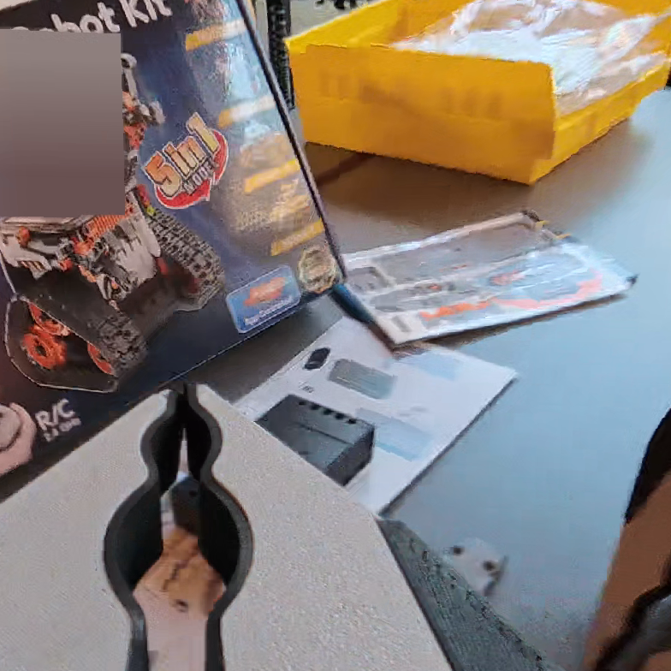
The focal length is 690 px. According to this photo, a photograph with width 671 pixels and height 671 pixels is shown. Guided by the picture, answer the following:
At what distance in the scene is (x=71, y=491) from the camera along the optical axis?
0.094 metres

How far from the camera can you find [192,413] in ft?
0.393

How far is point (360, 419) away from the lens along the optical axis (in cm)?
38.3

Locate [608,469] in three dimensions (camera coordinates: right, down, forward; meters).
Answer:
(0.136, 0.077, 0.389)

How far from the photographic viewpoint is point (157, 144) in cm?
42.7

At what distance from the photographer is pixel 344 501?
99 millimetres

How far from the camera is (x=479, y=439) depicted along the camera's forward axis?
409mm

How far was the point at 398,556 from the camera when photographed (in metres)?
0.090

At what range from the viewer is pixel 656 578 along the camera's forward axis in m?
0.277

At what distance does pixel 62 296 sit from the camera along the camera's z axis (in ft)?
1.248
